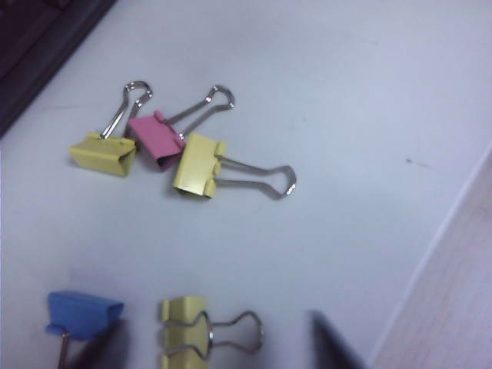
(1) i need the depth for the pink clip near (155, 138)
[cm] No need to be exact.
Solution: About 15cm.
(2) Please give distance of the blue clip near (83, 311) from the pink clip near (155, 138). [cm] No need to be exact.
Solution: I get 7cm.
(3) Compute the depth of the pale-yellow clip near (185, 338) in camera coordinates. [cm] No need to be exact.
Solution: Estimated at 12cm.
